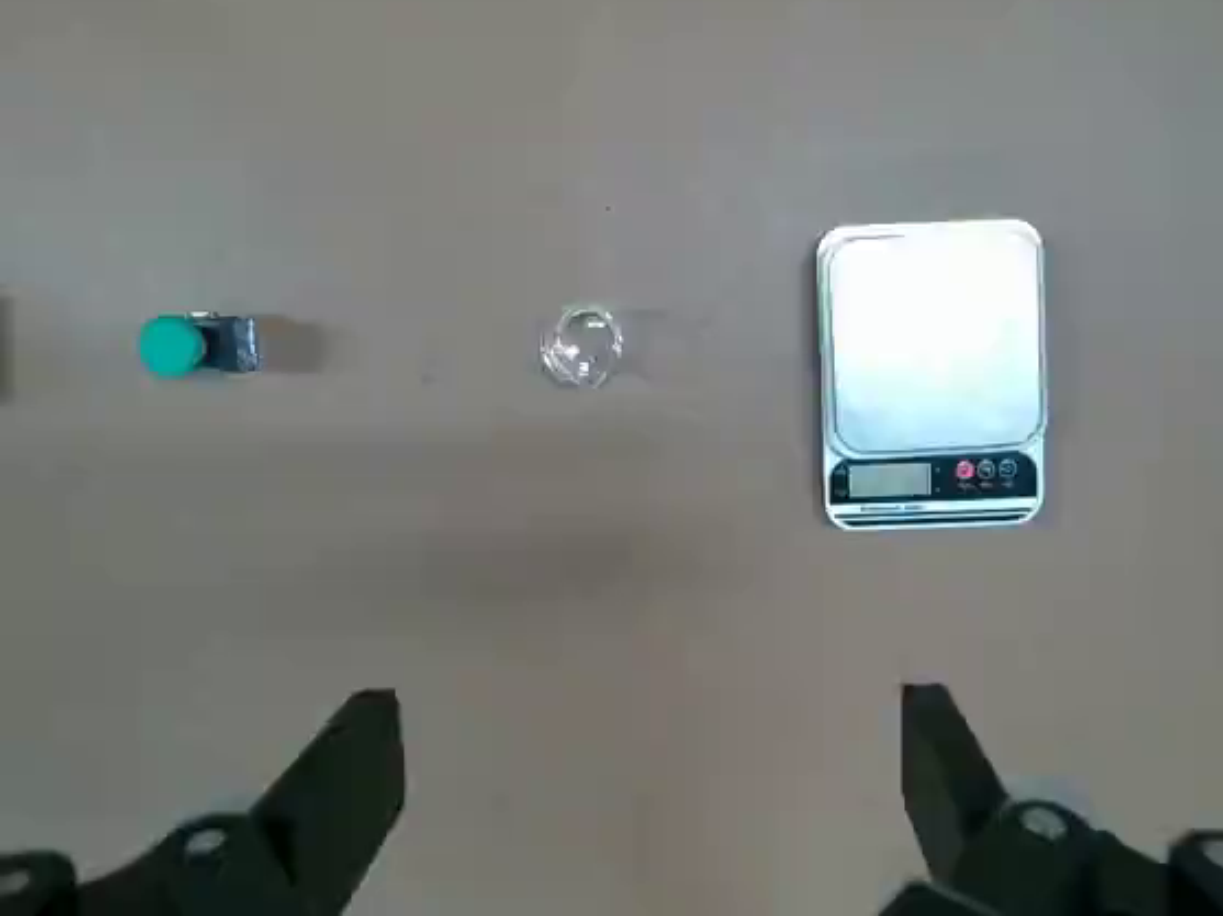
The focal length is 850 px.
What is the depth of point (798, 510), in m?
0.591
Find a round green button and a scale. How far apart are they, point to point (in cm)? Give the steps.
Round green button: at (172, 343), depth ≈ 51.5 cm
Scale: at (929, 306), depth ≈ 54.2 cm
Difference in the image plane ≈ 46.9 cm
Depth difference = 54.2 - 51.5 = 2.7 cm
Straight-line distance = √(difference in the image plane² + depth difference²) = √(46.9² + 2.7²) = 47.0 cm
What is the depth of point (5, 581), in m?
0.607
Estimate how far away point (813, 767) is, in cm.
60.7
